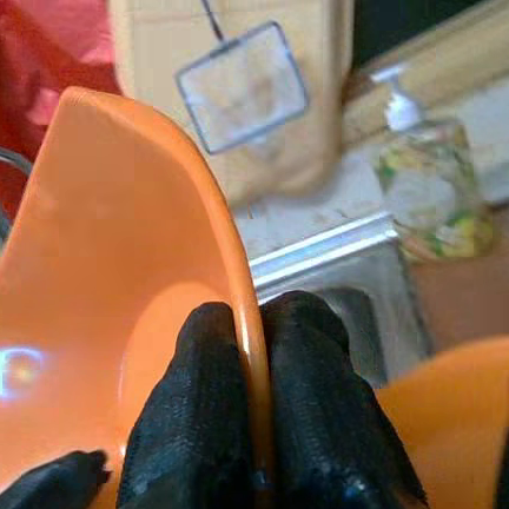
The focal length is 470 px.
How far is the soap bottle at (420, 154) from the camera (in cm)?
42.3
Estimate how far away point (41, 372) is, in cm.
23.2
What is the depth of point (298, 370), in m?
0.069
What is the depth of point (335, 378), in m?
0.067
